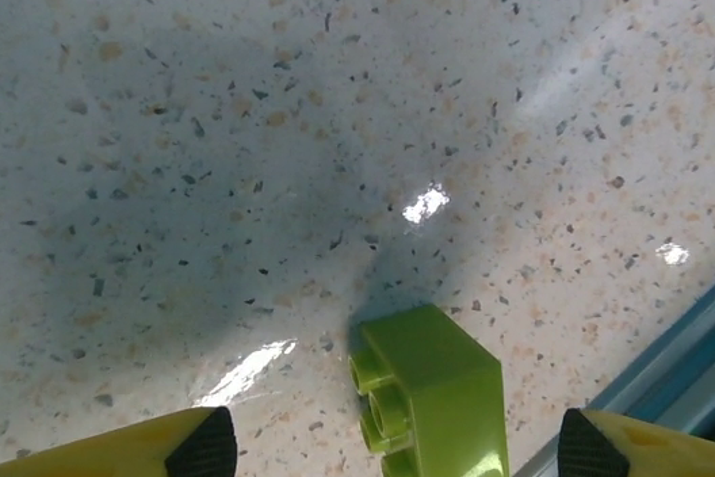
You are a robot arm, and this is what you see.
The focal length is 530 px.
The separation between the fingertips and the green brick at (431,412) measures 0.8 cm.
